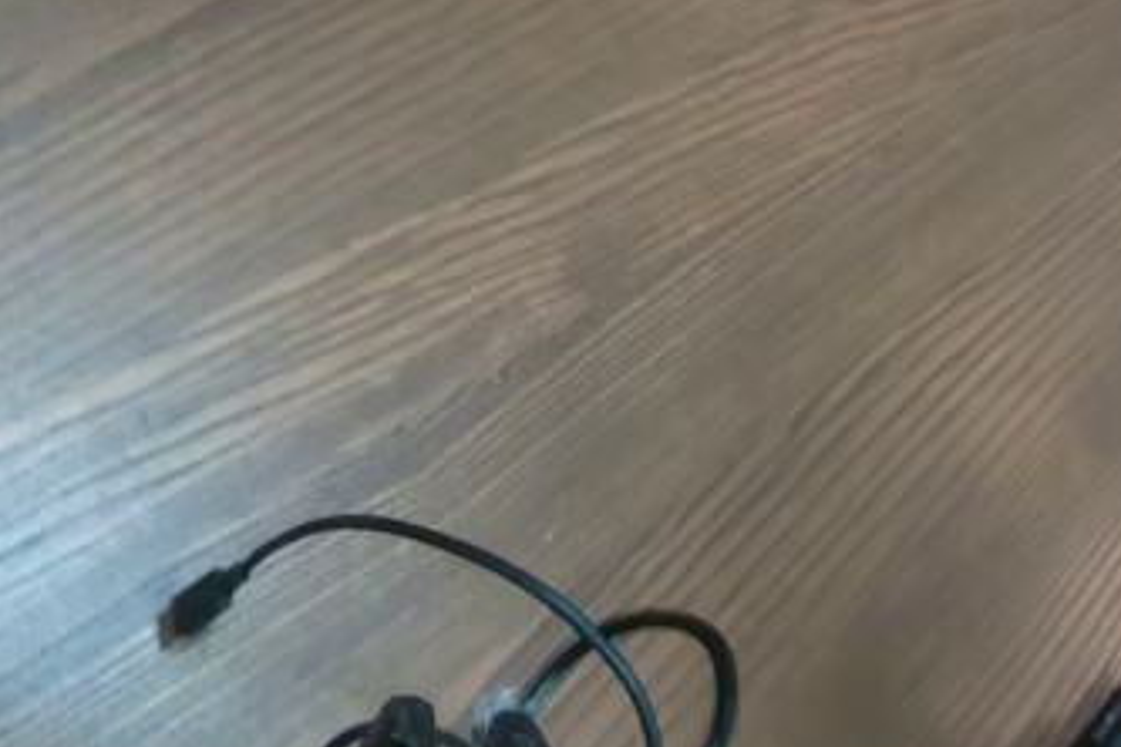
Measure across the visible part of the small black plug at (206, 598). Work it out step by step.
True span ≈ 3.4 cm
Edges: (159, 634), (243, 572)
Apparent span = √((243 - 159)² + (634 - 572)²) = 104 px
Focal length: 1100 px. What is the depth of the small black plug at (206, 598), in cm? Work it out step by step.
Distance = focal length × true span / apparent span = 1100 × 3.4 / 104 = 36.0 cm
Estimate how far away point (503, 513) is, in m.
0.43
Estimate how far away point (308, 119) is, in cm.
45.3
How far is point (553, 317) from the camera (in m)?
0.47
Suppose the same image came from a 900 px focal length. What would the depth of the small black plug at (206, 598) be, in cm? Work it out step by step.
Distance = focal length × true span / apparent span = 900 × 3.4 / 104 = 29.4 cm
